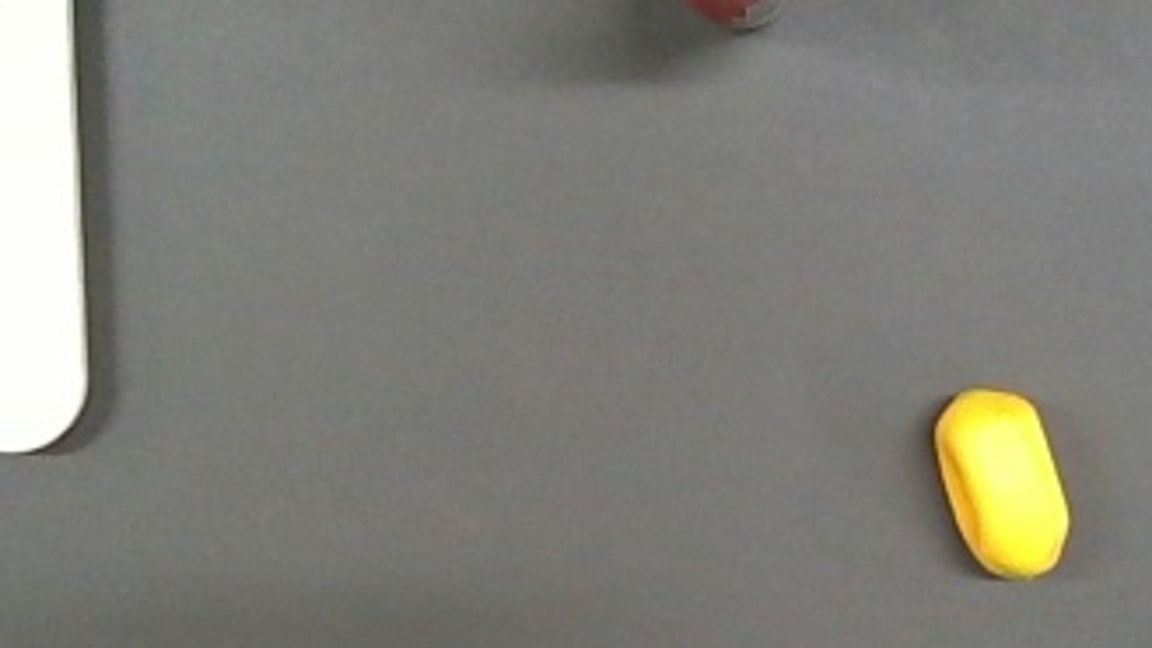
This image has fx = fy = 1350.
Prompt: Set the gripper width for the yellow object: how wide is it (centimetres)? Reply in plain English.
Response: The true width of the yellow object is 4.3 centimeters.

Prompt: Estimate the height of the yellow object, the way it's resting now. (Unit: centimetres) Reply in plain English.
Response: The yellow object stands 4.5 centimeters high.

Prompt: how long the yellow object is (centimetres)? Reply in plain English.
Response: Physically, the yellow object is about 8.1 centimeters in length.

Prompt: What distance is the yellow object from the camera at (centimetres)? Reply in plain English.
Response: The depth of the yellow object is 54.8 centimeters.

